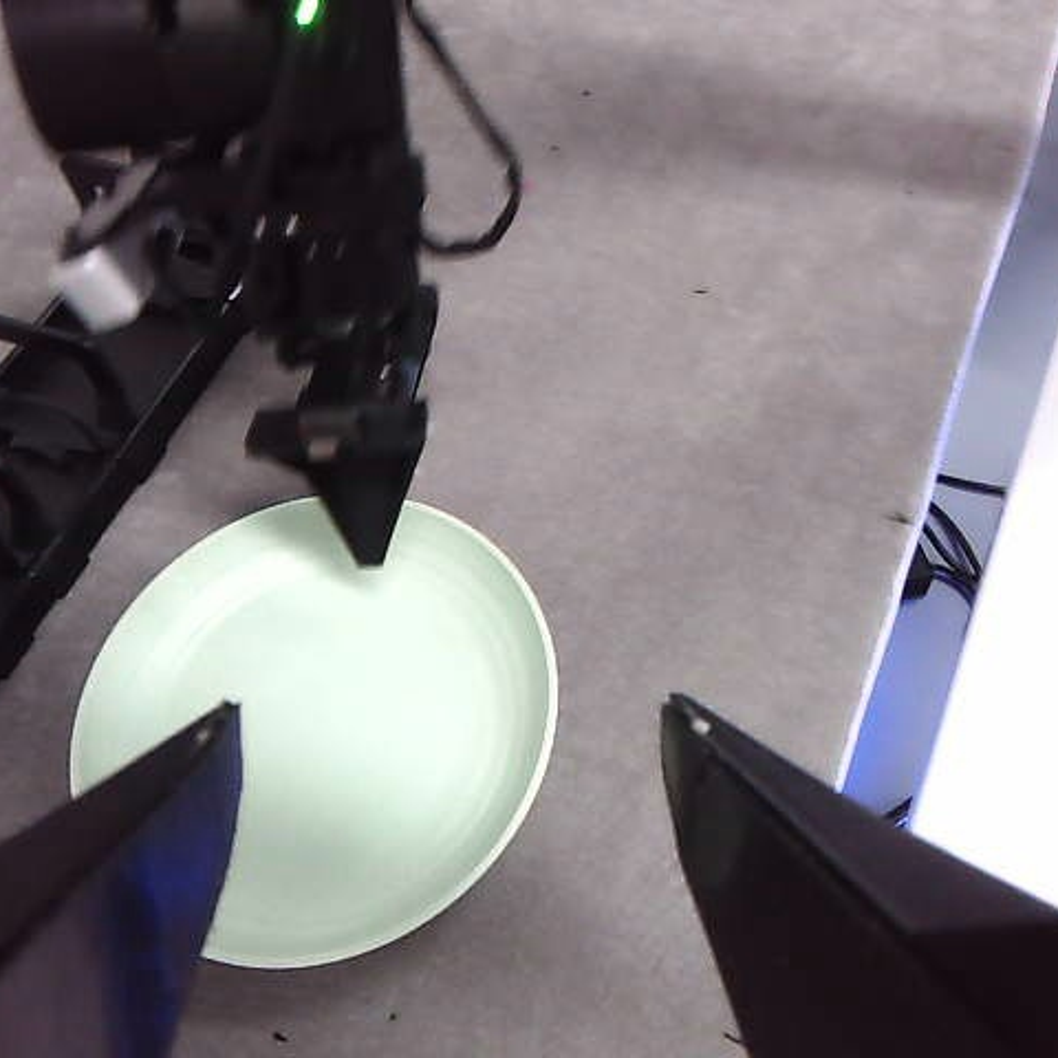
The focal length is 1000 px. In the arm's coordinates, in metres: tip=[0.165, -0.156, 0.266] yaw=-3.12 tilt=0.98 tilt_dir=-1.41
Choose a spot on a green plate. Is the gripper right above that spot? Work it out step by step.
Green plate: at (395, 688)
Going straight down, the gripper lands at: (615, 1040)
Gap right in the image ~ -0.077 m
Gap up in the image ~ 0.135 m
Image right, in the arm's axes = (cos(yaw), sin(yaw)) = (cos(-3.12), sin(-3.12)) = (-1.000, -0.022)
Image up, in the arm's axes = (-sin(yaw), cos(yaw)) = (0.022, -1.000)
Move = gap right * image right + gap up * image up = -0.077 * (-1.000, -0.022) + 0.135 * (0.022, -1.000) = (0.080, -0.133) m
Goal = tip + move = (0.165, -0.156) + (0.080, -0.133) = (0.245, -0.289) m
Distance to move = sqrt(0.080**2 + (-0.133)**2) = 0.155 m
Lined up (within 0.02 m)? 0.155 >= 0.02, so no
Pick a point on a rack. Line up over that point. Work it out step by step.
Rack: at (62, 428)
Going straight down, the gripper lands at: (615, 1040)
Gap right in the image ~ -0.244 m
Gap up in the image ~ 0.278 m
Image right, in the arm's axes = (cos(yaw), sin(yaw)) = (cos(-3.12), sin(-3.12)) = (-1.000, -0.022)
Image up, in the arm's axes = (-sin(yaw), cos(yaw)) = (0.022, -1.000)
Move = gap right * image right + gap up * image up = -0.244 * (-1.000, -0.022) + 0.278 * (0.022, -1.000) = (0.250, -0.273) m
Goal = tip + move = (0.165, -0.156) + (0.250, -0.273) = (0.415, -0.429) m
Distance to move = sqrt(0.250**2 + (-0.273)**2) = 0.370 m
Lined up before moving (within 0.02 m)? 0.370 >= 0.02, so no
